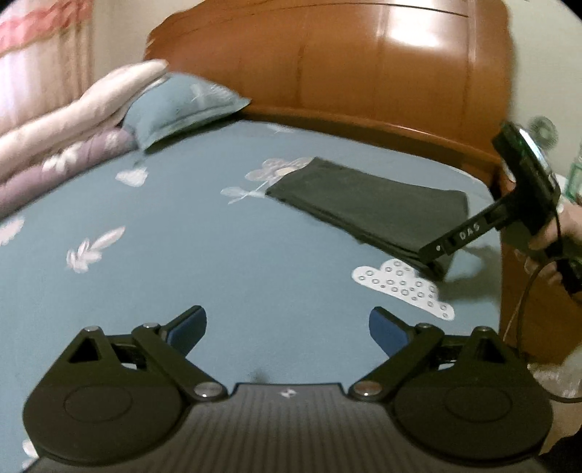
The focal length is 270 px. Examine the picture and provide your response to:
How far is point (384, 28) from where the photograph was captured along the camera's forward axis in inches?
21.59

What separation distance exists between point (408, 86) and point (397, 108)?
7.2 centimetres

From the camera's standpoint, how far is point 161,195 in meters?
0.46

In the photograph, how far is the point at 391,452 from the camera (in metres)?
0.04

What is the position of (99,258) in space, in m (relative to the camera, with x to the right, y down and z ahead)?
(-0.268, 0.016, 0.317)

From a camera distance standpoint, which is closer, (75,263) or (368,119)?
(75,263)

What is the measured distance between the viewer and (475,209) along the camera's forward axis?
435 mm

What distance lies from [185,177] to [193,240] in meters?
0.23

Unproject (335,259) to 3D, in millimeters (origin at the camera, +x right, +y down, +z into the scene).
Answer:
(57, 16, 324)

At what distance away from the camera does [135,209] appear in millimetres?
423

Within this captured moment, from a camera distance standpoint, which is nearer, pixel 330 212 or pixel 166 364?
pixel 166 364

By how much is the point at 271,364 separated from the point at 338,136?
27.85 inches

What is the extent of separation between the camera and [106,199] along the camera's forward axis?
1.516 ft

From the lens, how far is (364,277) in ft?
0.98

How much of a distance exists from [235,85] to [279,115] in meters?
0.24

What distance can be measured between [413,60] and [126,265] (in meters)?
0.80

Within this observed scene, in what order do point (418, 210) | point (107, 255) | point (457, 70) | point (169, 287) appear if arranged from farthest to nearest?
point (457, 70), point (418, 210), point (107, 255), point (169, 287)

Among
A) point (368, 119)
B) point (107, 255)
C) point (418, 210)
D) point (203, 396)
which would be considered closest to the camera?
point (203, 396)

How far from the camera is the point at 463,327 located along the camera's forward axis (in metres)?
0.24

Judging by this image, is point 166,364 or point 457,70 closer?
point 166,364

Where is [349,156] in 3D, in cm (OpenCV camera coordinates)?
(14.7, -21.7, 62.1)

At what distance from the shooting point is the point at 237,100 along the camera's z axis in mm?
871

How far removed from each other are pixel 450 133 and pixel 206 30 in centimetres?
103.9
